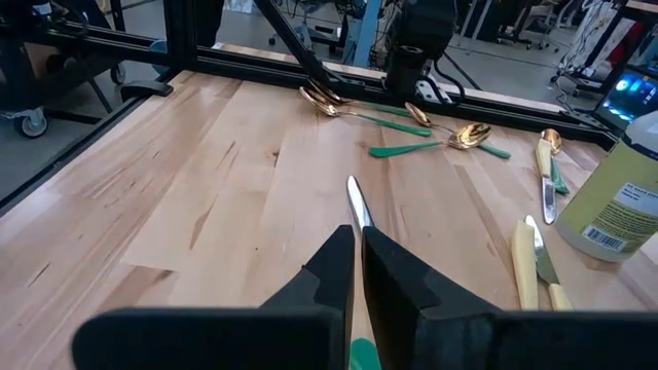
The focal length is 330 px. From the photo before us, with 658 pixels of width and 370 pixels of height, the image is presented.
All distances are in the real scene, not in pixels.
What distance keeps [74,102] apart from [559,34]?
5.719 metres

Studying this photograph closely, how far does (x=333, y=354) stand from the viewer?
0.035 meters

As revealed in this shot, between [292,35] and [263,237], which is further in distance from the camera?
[292,35]

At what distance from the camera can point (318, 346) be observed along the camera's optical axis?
34mm

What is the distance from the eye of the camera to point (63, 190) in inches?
10.93

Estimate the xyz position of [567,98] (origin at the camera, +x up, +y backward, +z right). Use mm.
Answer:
(869, -3380, 2436)

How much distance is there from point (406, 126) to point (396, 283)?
454 millimetres

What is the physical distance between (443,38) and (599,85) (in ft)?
13.390

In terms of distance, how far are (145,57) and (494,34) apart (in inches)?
214.02

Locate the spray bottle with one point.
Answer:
(619, 201)

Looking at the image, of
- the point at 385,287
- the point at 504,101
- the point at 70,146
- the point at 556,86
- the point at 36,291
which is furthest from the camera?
the point at 556,86

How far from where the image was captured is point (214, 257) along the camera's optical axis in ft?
0.823

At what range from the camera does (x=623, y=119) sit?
2.821 meters

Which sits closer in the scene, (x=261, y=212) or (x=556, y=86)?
(x=261, y=212)

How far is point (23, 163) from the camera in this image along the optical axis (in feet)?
4.300

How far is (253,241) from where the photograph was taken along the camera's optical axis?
271 millimetres

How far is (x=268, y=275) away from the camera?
9.69 inches

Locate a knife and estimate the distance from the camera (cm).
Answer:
[356, 209], 32.4 cm

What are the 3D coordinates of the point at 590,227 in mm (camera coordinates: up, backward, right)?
(-43, -321, 254)
